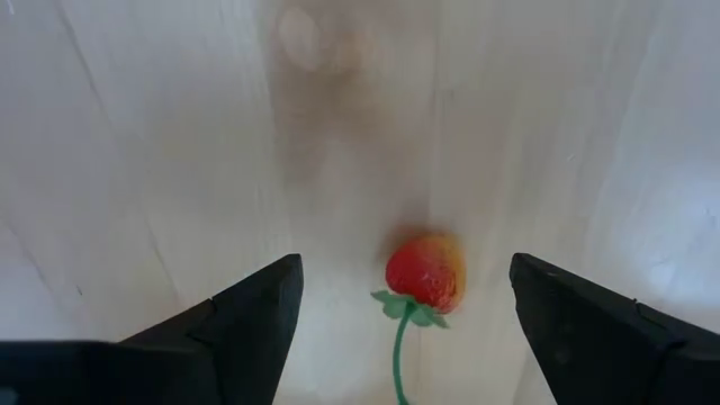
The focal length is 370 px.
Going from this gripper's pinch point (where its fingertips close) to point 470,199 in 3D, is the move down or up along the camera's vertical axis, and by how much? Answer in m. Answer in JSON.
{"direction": "up", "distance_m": 0.021}

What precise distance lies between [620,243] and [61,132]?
0.613ft

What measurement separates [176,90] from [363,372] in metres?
0.13

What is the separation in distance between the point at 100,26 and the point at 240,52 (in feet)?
0.11

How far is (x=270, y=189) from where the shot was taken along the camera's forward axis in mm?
115

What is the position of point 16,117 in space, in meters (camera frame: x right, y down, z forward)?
(-0.096, -0.025, 0.100)

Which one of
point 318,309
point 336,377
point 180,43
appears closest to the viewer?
point 180,43

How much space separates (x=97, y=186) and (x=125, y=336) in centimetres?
6.8

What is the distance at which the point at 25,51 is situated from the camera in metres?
0.09

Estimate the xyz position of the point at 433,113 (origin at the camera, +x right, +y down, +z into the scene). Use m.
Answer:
(0.020, -0.027, 0.106)

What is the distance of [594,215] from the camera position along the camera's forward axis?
0.415 ft

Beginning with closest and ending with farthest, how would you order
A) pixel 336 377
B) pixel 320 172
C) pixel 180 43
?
pixel 180 43 → pixel 320 172 → pixel 336 377

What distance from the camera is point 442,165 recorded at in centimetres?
11.4

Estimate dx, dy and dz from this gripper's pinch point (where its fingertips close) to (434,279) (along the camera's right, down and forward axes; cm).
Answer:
(1.3, 0.5, 0.9)

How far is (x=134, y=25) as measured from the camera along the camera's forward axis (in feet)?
0.30

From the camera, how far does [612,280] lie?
142 millimetres

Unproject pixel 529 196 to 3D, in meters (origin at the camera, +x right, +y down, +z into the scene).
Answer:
(0.056, -0.003, 0.121)

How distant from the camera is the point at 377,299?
141 millimetres

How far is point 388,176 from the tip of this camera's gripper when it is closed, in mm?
29

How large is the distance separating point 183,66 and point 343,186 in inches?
2.17

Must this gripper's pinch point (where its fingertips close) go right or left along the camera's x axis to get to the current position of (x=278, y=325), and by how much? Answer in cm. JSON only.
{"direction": "left", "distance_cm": 3.0}

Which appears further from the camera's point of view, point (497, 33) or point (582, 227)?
point (582, 227)

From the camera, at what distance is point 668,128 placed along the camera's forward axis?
11.2 cm

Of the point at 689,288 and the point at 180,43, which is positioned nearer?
the point at 180,43

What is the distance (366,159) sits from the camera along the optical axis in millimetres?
112

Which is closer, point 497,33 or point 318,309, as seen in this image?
point 497,33

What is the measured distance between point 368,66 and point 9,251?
0.436 feet
